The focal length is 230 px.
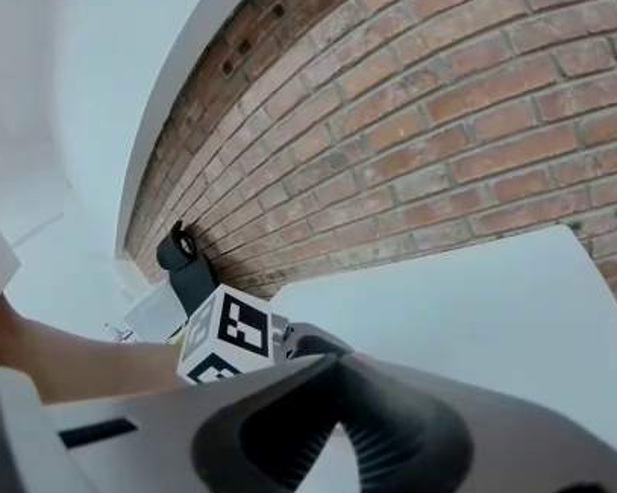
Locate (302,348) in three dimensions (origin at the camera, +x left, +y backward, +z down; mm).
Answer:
(10, -261, 120)

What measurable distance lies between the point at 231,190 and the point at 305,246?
291 millimetres

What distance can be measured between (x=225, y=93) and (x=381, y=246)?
1.810 ft

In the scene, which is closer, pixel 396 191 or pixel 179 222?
pixel 396 191

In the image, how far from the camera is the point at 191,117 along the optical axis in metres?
0.628

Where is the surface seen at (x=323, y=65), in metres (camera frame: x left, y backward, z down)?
(-0.016, -0.373, -0.345)

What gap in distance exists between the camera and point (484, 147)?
297 millimetres

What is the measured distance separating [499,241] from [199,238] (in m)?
1.043

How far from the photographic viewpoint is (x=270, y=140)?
0.529m

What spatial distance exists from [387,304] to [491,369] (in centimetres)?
23.5

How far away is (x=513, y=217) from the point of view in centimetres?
31.9

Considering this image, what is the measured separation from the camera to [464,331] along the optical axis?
0.257 meters

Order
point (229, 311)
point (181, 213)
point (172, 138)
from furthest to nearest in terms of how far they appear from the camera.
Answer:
1. point (181, 213)
2. point (172, 138)
3. point (229, 311)

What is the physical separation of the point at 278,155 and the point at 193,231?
0.620 meters

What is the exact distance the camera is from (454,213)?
38.4cm

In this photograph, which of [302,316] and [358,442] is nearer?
[358,442]

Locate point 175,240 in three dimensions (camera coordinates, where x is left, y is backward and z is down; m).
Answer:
(0.509, -0.840, -0.023)

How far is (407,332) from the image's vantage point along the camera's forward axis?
32.7 cm

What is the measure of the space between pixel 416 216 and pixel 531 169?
0.775 ft

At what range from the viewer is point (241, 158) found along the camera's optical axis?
0.609m

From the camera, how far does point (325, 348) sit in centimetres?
28.1

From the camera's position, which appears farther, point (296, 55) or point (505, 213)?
point (296, 55)

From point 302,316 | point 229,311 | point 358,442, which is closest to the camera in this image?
point 358,442
